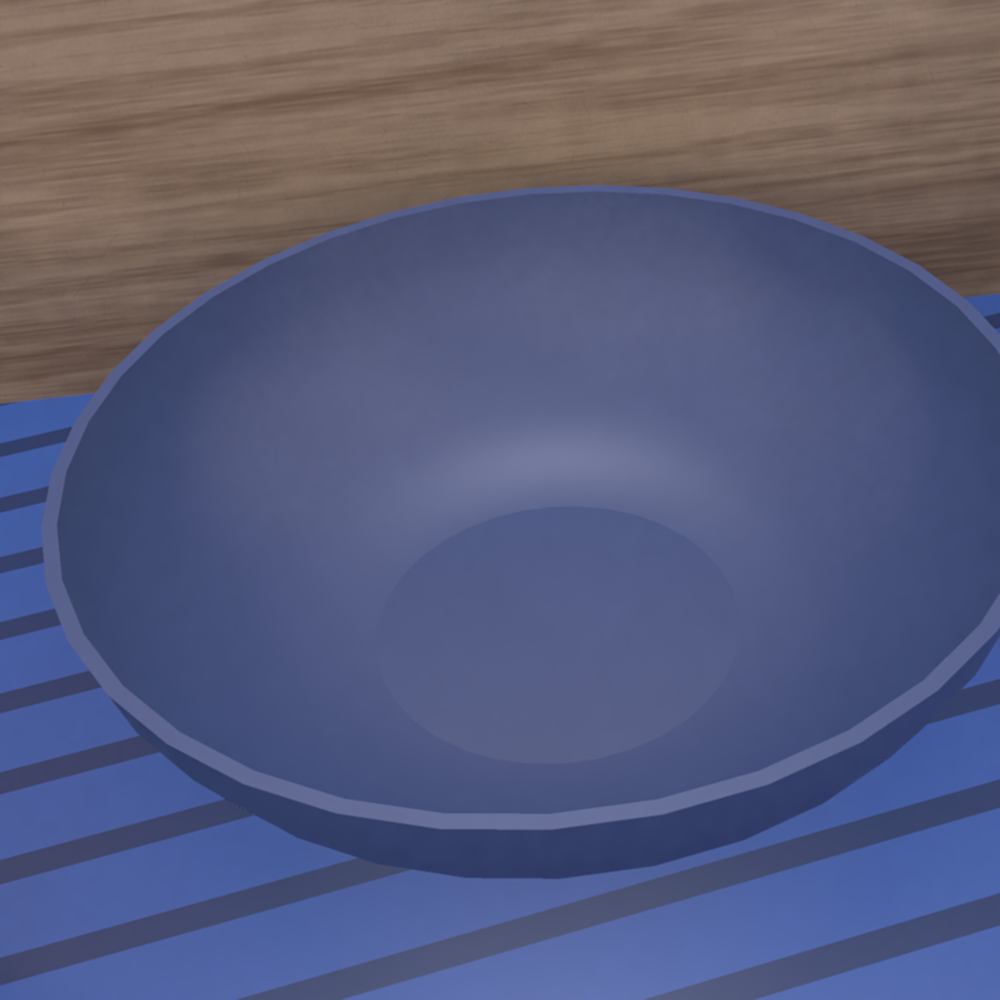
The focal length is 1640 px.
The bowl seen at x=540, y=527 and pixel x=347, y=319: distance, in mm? 70 mm
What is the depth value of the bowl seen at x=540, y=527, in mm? 381 mm
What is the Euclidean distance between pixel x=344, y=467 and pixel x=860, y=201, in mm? 151 mm
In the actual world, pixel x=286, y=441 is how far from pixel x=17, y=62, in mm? 110 mm
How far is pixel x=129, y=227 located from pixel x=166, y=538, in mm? 103 mm
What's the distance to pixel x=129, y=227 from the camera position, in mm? 416 mm
